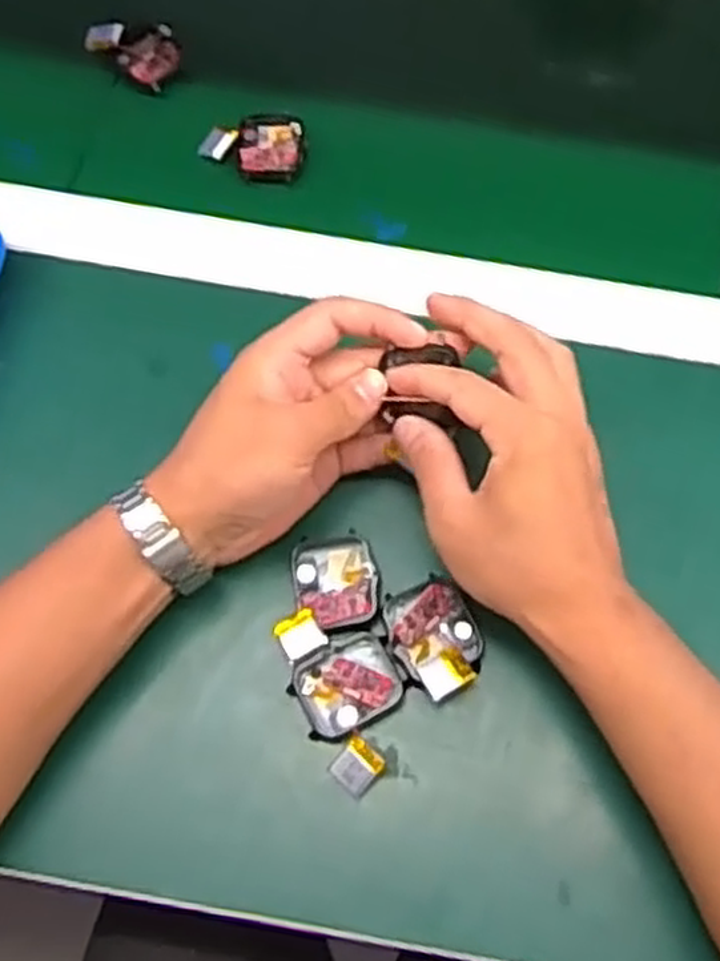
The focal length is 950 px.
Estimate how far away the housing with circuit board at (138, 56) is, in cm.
57.3
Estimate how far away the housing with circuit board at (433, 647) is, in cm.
43.5
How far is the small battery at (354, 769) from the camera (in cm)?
41.5
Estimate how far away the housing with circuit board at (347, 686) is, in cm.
42.7
